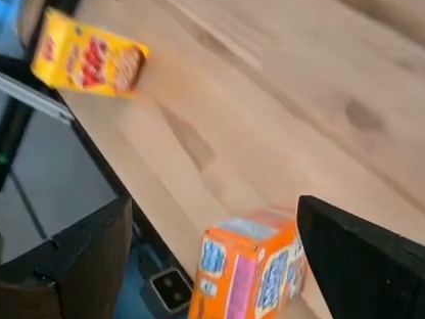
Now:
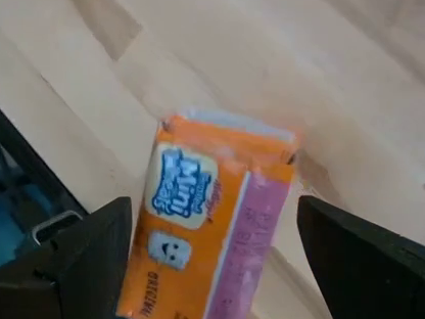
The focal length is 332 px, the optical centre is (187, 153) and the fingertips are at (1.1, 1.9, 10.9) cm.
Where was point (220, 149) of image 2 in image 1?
[228, 241]
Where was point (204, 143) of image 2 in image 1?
[221, 239]
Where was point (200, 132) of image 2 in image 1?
[221, 234]
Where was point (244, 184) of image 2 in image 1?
[236, 260]
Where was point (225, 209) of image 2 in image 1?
[229, 270]
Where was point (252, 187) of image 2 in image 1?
[240, 261]
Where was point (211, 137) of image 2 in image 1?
[226, 235]
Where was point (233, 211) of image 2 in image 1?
[233, 271]
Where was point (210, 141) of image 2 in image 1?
[225, 237]
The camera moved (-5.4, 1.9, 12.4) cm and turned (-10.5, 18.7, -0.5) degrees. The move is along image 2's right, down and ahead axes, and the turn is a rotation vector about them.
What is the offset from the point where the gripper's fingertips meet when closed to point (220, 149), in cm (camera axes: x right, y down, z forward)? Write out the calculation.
Same point in image 1: (228, 241)
Lens distortion: small
With the camera's turn undone = (228, 241) rotated by (10.5, -18.7, 0.5) degrees = (118, 178)
Parallax in x = 118 - 220 = -102 px
Pixels from centre = 118 - 187 = -69 px
Depth = (focal length · move right - pixels from centre · move ahead) / parallax = (332 · (-5.4) - (-69) · 12.4) / (-102) = (-1792.8 - (-855.6)) / (-102) = -937.2 / (-102) = 9.2 cm
Right of the camera = (x - centre x) · depth / focal length = (220 - 187) · 9.2 / 332 = 0.9 cm
Down from the camera = (y - centre y) · depth / focal length = (149 - 153) · 9.2 / 332 = -0.1 cm
Offset = (right, down, depth) - fingertips = (0.9, -0.1, 9.2) - (1.1, 1.9, 10.9) = (-0.2, -2.0, -1.7) cm
Would closing now pinch that exact spot? no
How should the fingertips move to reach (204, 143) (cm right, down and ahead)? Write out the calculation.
Same point in image 1: (221, 239)
Lens distortion: small
With the camera's turn undone = (221, 239) rotated by (10.5, -18.7, 0.5) degrees = (111, 177)
Parallax in x = 111 - 204 = -93 px
Pixels from centre = 111 - 187 = -76 px
Depth = (focal length · move right - pixels from centre · move ahead) / parallax = (332 · (-5.4) - (-76) · 12.4) / (-93) = (-1792.8 - (-942.4)) / (-93) = -850.4 / (-93) = 9.1 cm
Right of the camera = (x - centre x) · depth / focal length = (204 - 187) · 9.1 / 332 = 0.5 cm
Down from the camera = (y - centre y) · depth / focal length = (143 - 153) · 9.1 / 332 = -0.3 cm
Offset = (right, down, depth) - fingertips = (0.5, -0.3, 9.1) - (1.1, 1.9, 10.9) = (-0.6, -2.2, -1.8) cm
Would closing now pinch that exact spot? no
